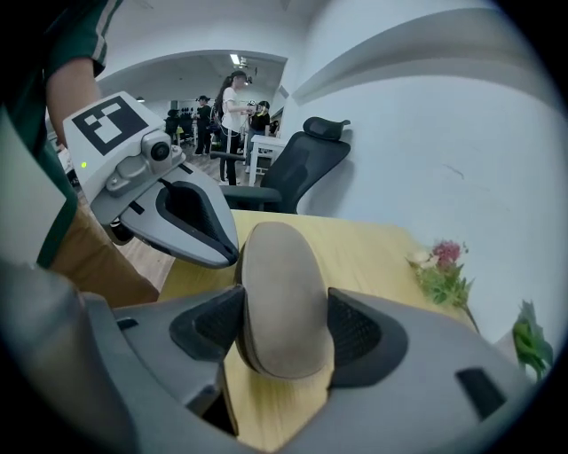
Depth to the surface at (241,198), please. Answer in cm. Roughly is fine. Reply in plain English. Answer: I'd estimate 39 cm.
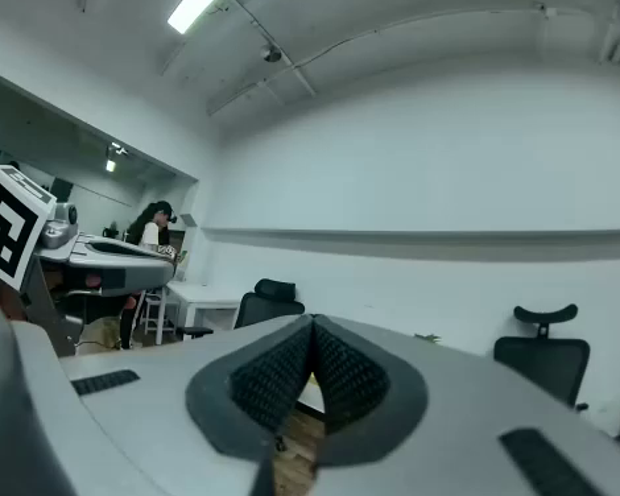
Depth to the surface at (296,90), please. Answer in cm. Roughly is fine. Reply in plain English. Answer: I'd estimate 178 cm.
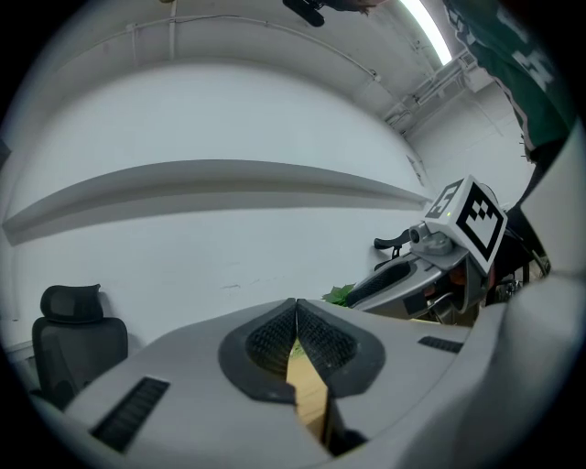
Depth to the surface at (358,212), please. Answer in cm. Roughly is fine. Reply in plain English. Answer: I'd estimate 93 cm.
